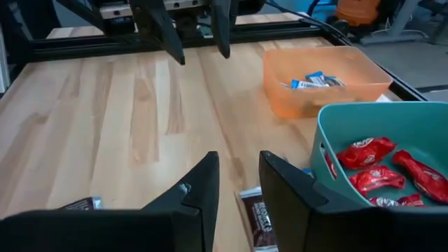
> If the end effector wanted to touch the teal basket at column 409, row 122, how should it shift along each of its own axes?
Right: 9.6 inches / down: 1.9 inches / forward: 7.6 inches
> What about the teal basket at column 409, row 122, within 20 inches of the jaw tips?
Yes
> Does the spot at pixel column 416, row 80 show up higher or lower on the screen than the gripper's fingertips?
Higher
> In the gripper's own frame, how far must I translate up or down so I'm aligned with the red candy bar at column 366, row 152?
Down: 3.4 inches
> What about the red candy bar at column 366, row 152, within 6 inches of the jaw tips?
No
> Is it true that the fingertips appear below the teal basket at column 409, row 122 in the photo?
Yes
